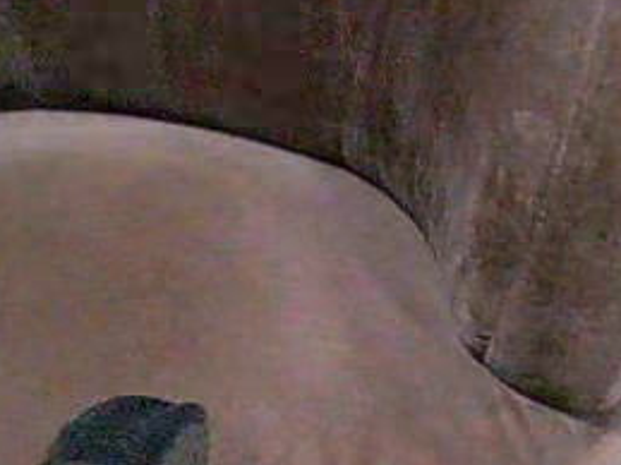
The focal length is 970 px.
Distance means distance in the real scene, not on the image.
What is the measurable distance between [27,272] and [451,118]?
296mm

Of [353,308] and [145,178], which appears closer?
[353,308]

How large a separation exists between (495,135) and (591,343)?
0.433 feet

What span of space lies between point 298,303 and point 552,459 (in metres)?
0.195

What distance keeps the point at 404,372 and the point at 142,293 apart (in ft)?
0.585

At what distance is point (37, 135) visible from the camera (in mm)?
838

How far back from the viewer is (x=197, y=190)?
75.7 centimetres

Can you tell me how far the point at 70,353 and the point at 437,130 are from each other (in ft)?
0.906

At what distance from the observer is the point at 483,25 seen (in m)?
0.600

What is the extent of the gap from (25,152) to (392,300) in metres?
0.334

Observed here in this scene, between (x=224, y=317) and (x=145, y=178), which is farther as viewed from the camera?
(x=145, y=178)

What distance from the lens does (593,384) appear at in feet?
1.887

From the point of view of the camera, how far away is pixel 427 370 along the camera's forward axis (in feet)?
2.022

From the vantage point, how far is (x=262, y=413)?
0.570 meters

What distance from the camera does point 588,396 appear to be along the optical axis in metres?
0.583

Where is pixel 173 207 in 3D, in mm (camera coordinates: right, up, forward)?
(-101, 16, 733)

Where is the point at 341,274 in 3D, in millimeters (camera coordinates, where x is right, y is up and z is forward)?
(21, -31, 685)

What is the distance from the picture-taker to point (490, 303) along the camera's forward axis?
1.930 feet

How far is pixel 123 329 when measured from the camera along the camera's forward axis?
24.26 inches

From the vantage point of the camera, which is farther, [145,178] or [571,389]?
[145,178]

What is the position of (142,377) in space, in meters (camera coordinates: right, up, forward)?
(-0.101, -0.088, 0.584)
